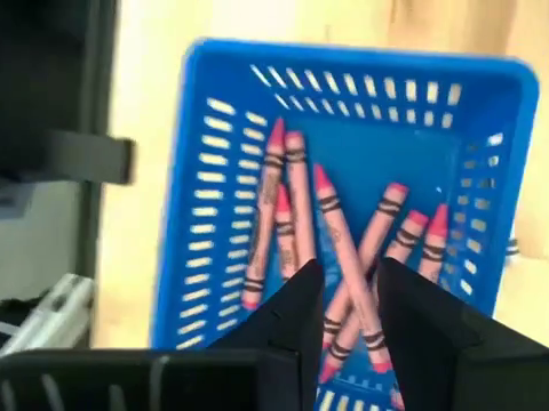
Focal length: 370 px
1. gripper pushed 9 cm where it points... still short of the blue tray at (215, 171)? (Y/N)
N.
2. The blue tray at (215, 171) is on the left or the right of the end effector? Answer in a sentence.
Aligning the TCP with the blue tray at (215, 171) requires a shift to the left.
